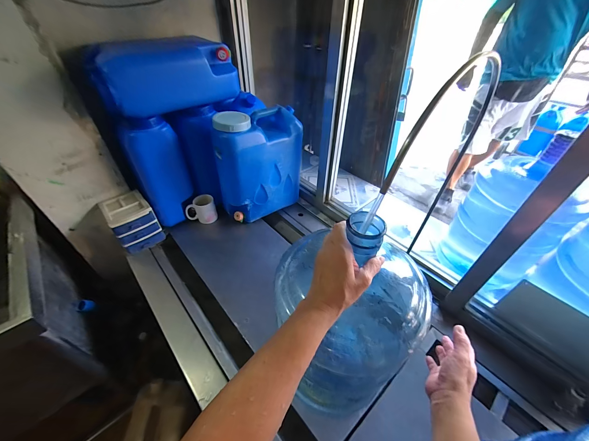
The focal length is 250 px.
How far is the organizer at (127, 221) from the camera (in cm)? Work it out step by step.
Edge pixels: (118, 195), (145, 248)
Real size ≈ 22.2 cm
Apparent size = √((145 − 118)² + (248 − 195)²) = 59 px
Distance = focal length × real size ÷ apparent size = 250 × 22.2 ÷ 59 = 94.1 cm
